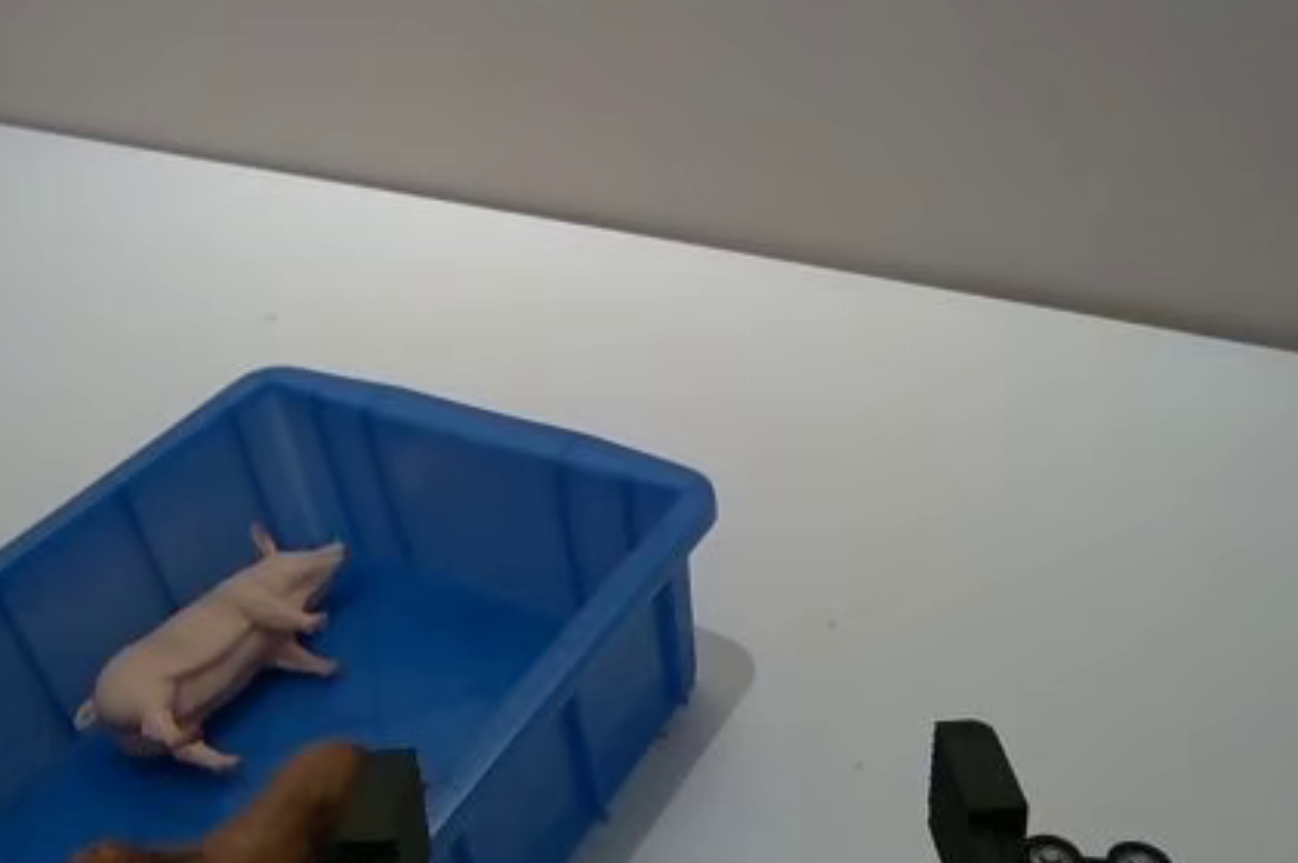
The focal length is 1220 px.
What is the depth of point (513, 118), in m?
0.630
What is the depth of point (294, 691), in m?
0.384
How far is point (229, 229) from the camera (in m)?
0.673
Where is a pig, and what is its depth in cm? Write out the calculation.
Position in the image: (177, 673)
Opposite edges: (130, 752), (344, 552)
Apparent span = √((344 − 130)² + (752 − 552)²) = 293 px
Physical span ≈ 8.9 cm
Distance = focal length × physical span ÷ apparent span = 1220 × 8.9 ÷ 293 = 37.1 cm
